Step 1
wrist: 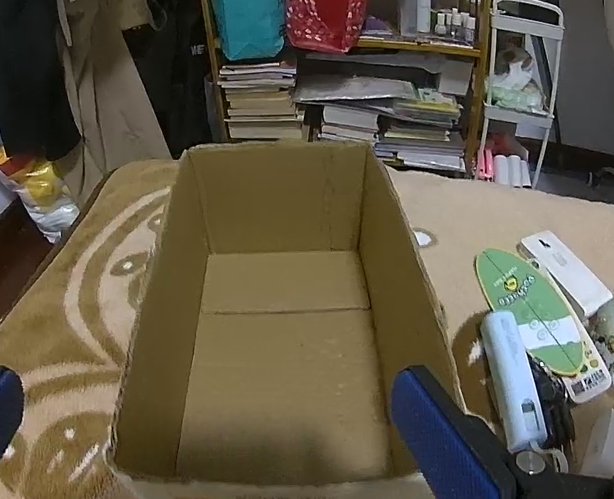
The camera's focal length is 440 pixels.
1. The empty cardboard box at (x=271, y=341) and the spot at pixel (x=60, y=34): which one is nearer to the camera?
the empty cardboard box at (x=271, y=341)
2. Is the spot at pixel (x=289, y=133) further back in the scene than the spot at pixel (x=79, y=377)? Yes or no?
yes
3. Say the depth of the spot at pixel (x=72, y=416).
0.280 m
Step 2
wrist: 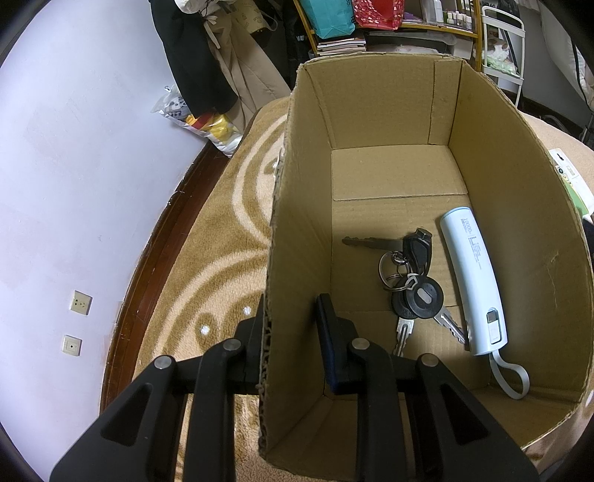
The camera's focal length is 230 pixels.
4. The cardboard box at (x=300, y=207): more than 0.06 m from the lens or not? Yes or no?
yes
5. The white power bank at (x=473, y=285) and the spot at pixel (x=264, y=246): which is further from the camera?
the spot at pixel (x=264, y=246)
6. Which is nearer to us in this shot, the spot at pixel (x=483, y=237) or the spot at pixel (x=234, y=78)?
the spot at pixel (x=483, y=237)
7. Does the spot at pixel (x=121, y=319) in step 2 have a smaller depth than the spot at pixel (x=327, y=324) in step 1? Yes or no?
no
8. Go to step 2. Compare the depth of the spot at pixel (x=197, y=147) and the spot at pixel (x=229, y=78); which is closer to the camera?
the spot at pixel (x=229, y=78)
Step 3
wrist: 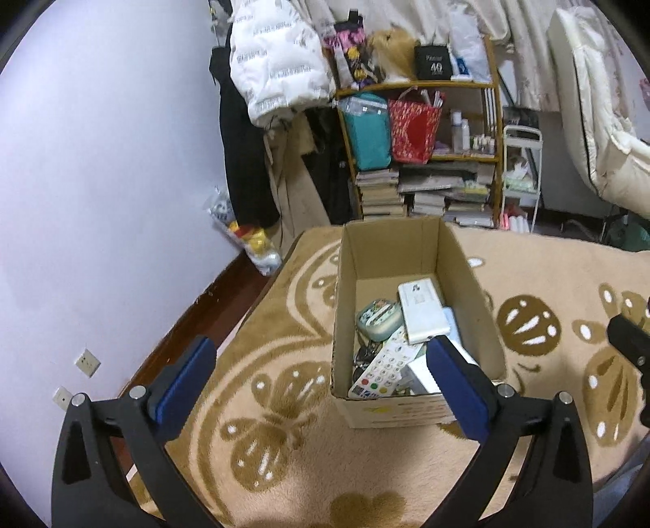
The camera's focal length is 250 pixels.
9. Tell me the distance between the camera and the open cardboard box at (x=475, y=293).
0.220 m
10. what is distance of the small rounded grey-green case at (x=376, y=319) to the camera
0.298 m
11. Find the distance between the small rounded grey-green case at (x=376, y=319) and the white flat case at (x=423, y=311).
0.060 m
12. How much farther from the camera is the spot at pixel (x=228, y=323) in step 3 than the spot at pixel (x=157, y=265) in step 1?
0.884 m
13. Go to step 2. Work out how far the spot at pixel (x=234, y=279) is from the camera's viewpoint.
0.235 m
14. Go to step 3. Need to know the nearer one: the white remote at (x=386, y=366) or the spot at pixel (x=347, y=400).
the spot at pixel (x=347, y=400)
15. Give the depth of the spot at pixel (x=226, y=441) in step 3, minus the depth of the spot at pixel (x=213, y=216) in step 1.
-0.112 m
